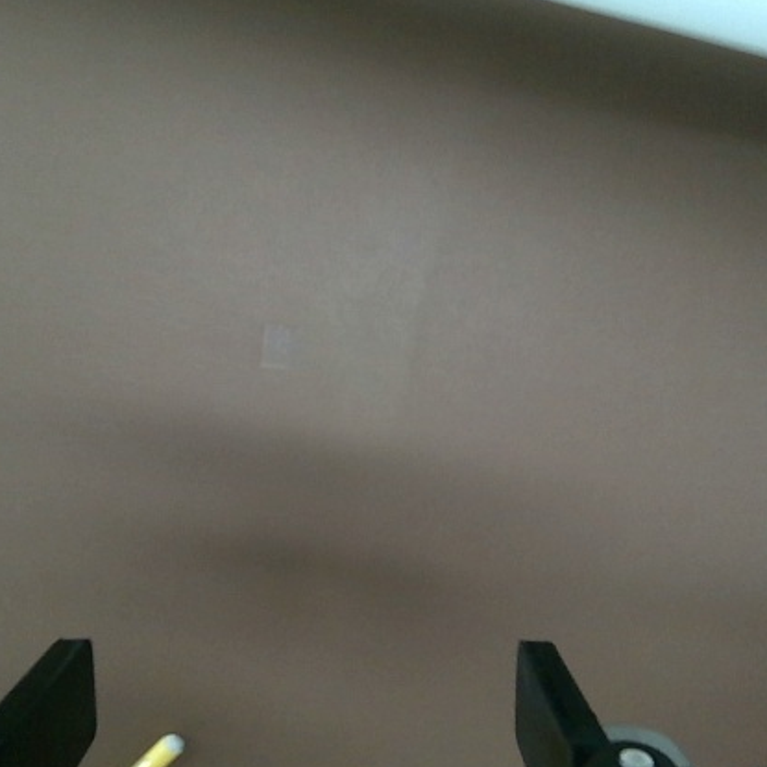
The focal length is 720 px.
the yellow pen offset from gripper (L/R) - left by 4.7 inches
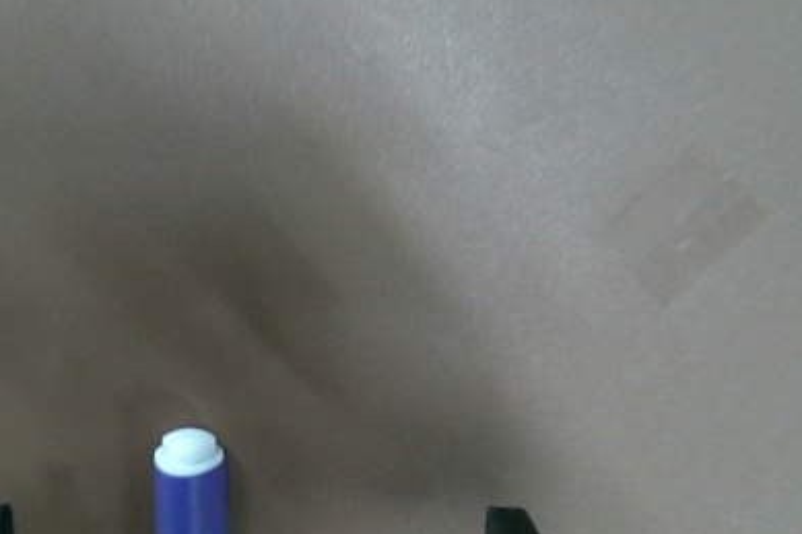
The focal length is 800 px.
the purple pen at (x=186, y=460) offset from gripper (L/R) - left by 0.6 inches
